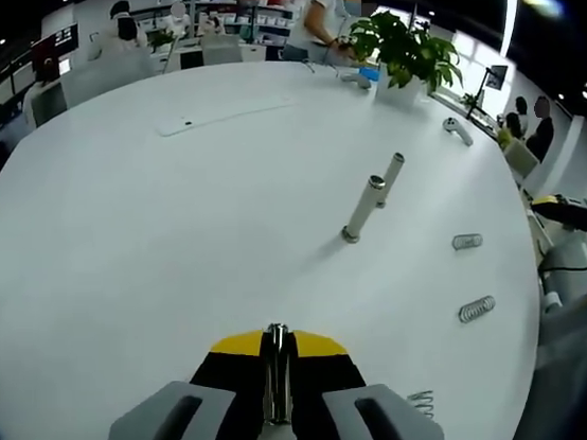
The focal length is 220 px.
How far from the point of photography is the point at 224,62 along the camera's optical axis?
167.2 cm

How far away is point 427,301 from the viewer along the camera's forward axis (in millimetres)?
151

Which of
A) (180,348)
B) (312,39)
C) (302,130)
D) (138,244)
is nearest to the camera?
(180,348)

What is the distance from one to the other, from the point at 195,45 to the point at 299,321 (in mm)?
3416

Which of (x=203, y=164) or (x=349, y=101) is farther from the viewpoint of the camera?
(x=349, y=101)

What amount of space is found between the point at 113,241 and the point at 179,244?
0.209 feet

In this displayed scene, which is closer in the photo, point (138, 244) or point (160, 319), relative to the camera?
point (160, 319)

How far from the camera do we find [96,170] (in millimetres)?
200

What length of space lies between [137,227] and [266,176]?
134 millimetres

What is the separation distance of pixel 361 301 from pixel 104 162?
0.333 meters

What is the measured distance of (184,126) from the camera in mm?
287

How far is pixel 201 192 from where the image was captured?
0.195 m

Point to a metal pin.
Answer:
(278, 381)

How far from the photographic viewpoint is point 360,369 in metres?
0.111

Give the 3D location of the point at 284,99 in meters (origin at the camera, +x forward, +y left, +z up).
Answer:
(0.425, 0.016, 0.255)

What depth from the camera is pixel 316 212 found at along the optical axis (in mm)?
199

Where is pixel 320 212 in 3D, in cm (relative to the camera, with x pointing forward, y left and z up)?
(20.0, -2.4, 0.7)

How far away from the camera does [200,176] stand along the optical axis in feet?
0.693
